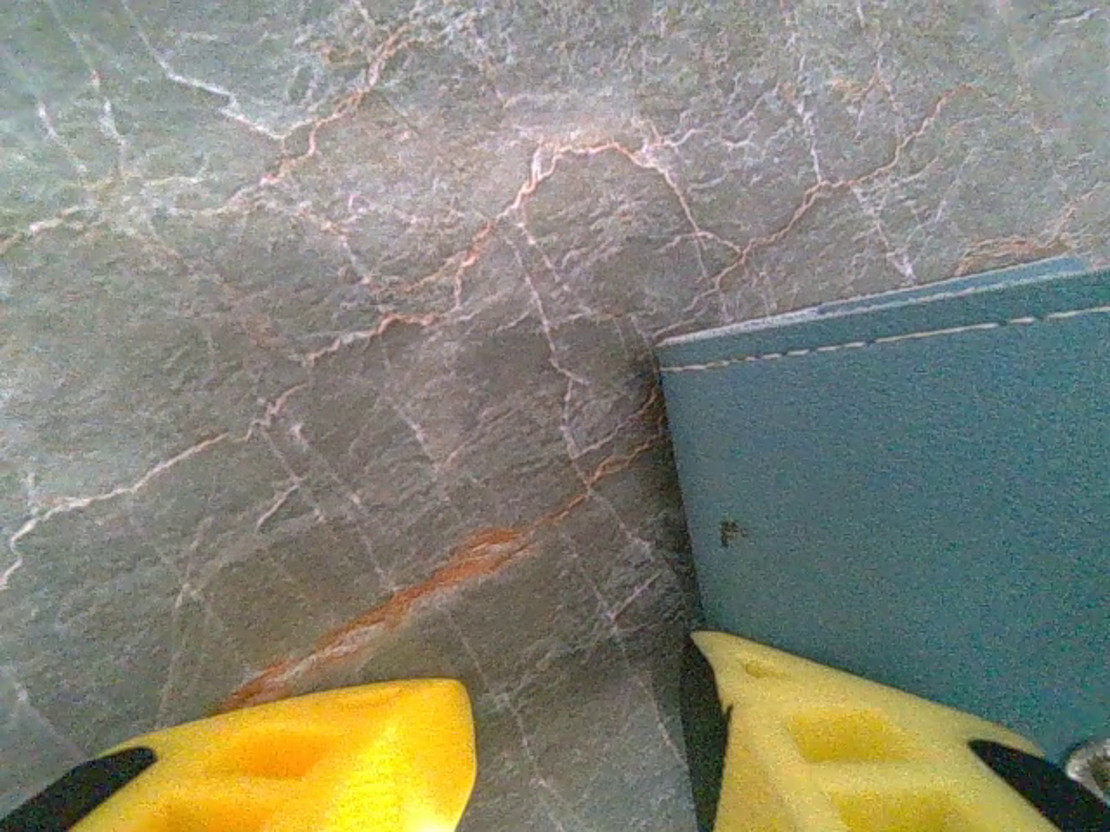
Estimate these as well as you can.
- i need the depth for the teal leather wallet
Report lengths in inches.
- Approx. 2.8 in.
